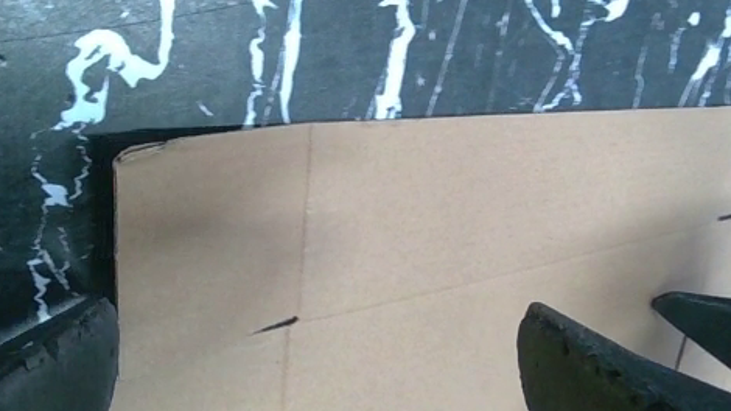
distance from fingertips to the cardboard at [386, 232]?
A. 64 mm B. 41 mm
A
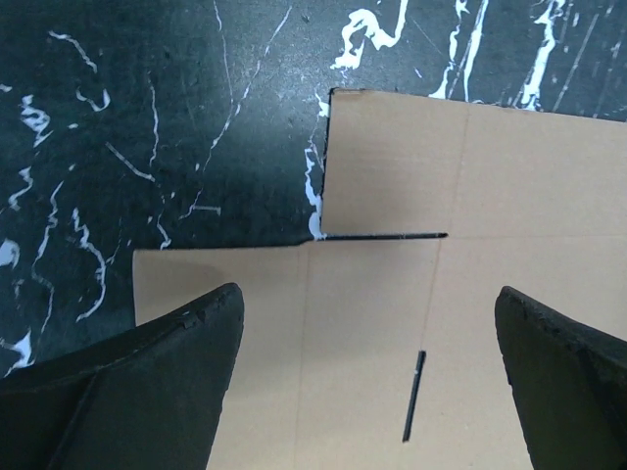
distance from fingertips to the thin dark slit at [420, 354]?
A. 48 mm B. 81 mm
B
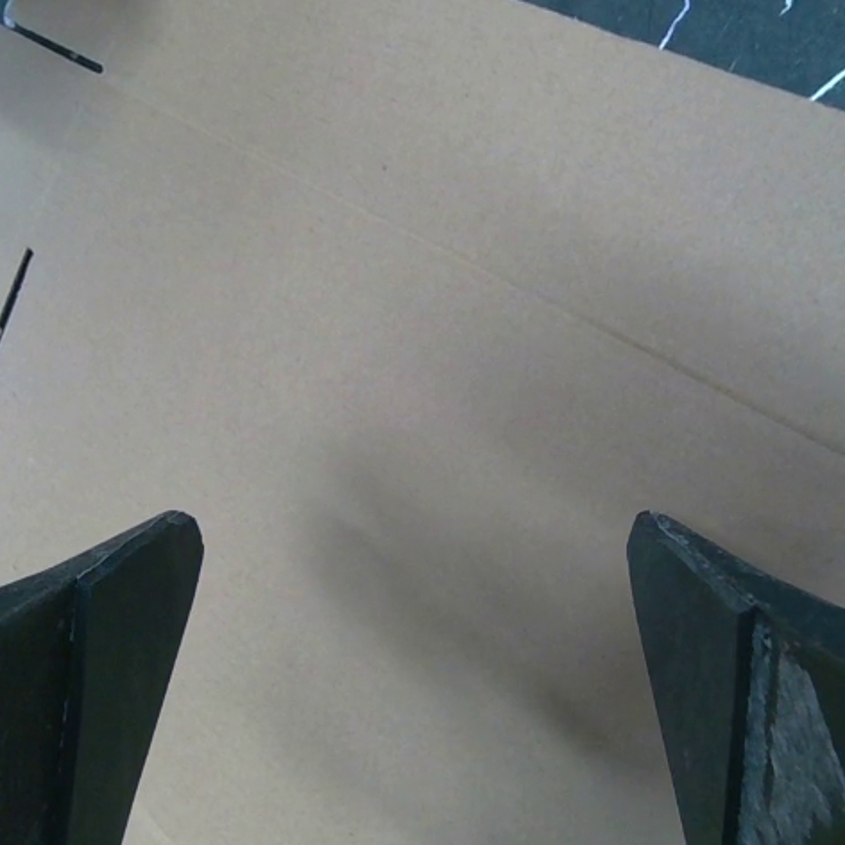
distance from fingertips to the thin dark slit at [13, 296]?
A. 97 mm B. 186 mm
B
